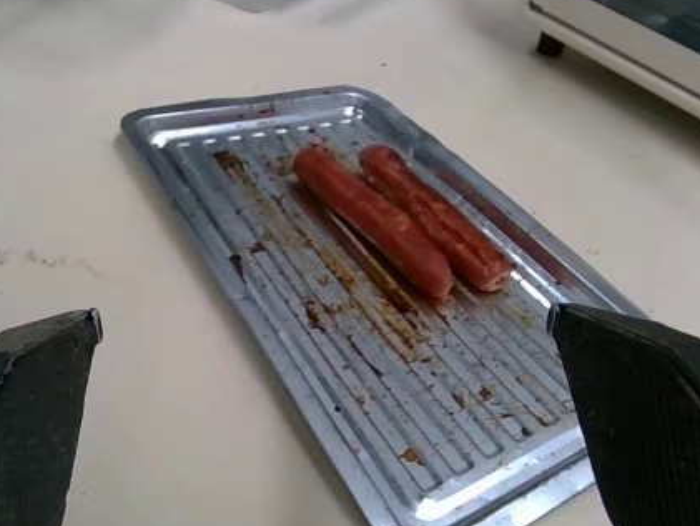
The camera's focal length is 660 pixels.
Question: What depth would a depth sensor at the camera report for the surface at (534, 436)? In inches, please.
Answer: 8.3

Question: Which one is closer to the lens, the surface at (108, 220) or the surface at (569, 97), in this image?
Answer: surface at (108, 220)

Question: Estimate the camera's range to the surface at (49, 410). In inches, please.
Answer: 3.1

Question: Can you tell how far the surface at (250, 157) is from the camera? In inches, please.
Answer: 11.9

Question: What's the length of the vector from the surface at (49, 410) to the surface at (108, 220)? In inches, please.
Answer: 7.3

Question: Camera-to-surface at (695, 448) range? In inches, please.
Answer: 2.8

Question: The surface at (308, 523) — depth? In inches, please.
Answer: 7.0

